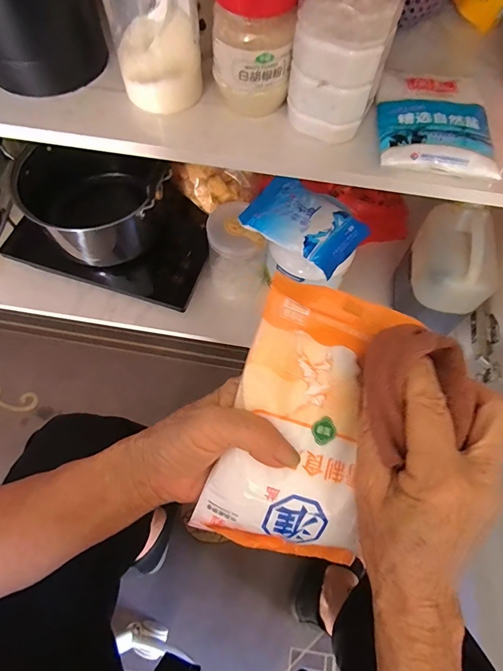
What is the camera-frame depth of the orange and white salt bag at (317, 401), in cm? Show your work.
Edges: (350, 294), (260, 549)
Real size parallel to the image plane: about 17.1 cm
Size in pixels = sqrt((350 - 260)^2 + (549 - 294)^2) = 270 px
Focal length: about 400 px
Depth = focal length * real size / size in pixels = 400 * 17.1 / 270 = 25.3 cm
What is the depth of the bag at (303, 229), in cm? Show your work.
Edges: (265, 187), (346, 261)
Real size parallel to the image plane: about 16.4 cm
Size in pixels = sqrt((346 - 265)^2 + (261 - 187)^2) = 110 px
Depth = focal length * real size / size in pixels = 400 * 16.4 / 110 = 59.6 cm
